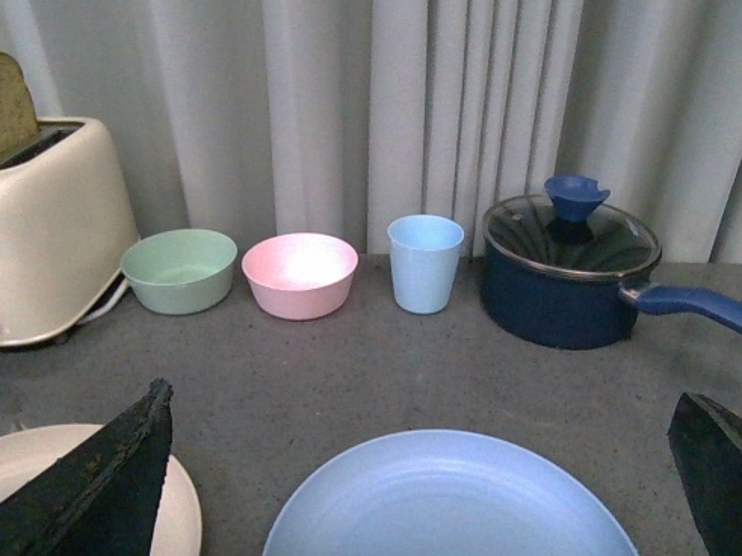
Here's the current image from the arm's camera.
The light blue plate at (439, 531), left of the hand or right of it?
=> right
Quick check: fingertips to the light blue plate at (439, 531), along the approach axis, how far, in m?
=> 0.177
